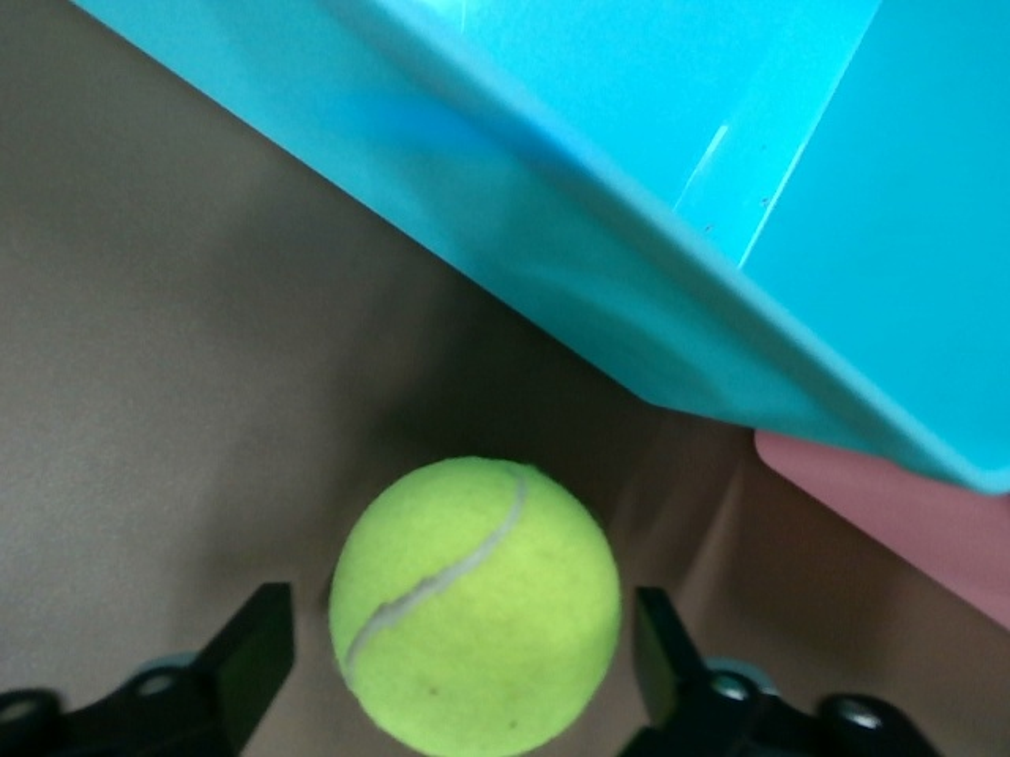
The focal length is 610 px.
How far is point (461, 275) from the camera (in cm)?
18.1
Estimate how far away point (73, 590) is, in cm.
14.8
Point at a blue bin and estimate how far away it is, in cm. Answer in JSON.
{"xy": [742, 197], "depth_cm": 21.7}
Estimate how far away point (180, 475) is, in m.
0.156
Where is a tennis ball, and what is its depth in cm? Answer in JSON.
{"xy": [475, 600], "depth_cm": 11.9}
